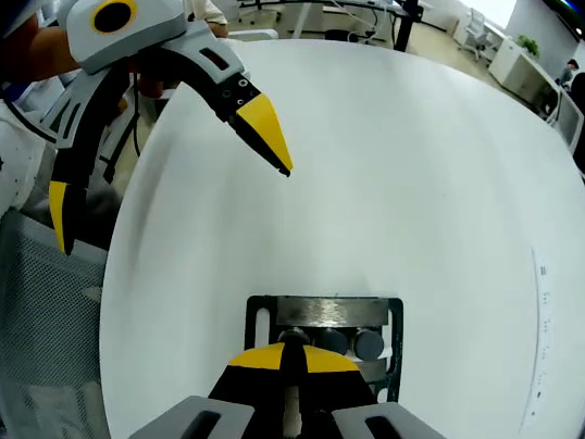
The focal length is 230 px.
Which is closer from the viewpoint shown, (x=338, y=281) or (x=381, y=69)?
(x=338, y=281)

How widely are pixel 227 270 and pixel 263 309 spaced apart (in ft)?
0.162

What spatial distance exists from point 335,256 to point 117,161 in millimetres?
1670

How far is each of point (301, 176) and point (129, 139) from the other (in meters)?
1.665

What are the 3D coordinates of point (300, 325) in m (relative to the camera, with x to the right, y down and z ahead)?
(0.006, 0.070, 0.142)

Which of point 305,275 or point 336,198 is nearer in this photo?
point 305,275

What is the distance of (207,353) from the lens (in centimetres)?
17.3

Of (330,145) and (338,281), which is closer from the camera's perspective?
(338,281)

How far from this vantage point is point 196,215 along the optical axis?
22.7 cm

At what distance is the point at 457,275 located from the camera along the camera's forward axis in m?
0.193

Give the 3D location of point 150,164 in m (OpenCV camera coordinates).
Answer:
(-0.188, -0.077, 0.260)

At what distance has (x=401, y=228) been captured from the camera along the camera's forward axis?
0.215 m

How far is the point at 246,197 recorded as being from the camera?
0.767 ft

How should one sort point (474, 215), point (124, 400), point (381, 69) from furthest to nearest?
point (381, 69) → point (474, 215) → point (124, 400)

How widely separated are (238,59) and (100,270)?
10.80 inches

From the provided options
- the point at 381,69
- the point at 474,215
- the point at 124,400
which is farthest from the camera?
the point at 381,69

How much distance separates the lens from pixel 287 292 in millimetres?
194

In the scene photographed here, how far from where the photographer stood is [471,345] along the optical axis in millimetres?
162

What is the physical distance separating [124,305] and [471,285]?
1.240ft

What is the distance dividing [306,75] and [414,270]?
32.5 centimetres

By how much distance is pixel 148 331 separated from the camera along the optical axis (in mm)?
179

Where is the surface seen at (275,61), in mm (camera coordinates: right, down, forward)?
(-29, -290, 349)

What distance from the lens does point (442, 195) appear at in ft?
0.758
